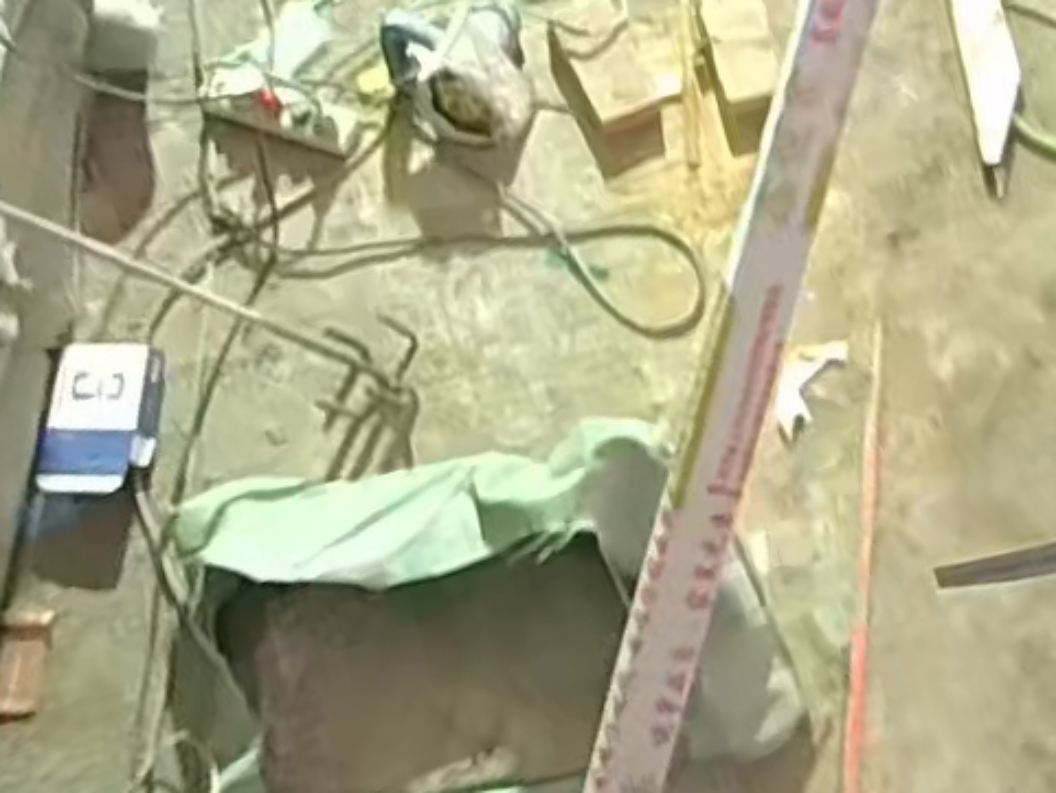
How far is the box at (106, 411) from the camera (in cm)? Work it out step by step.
Edge pixels: (98, 343), (98, 499)
Actual span: about 19.3 cm
Span in pixels = 499 - 343 = 156 px
Focal length: about 1230 px
Distance = focal length * actual span / span in pixels = 1230 * 19.3 / 156 = 152.2 cm
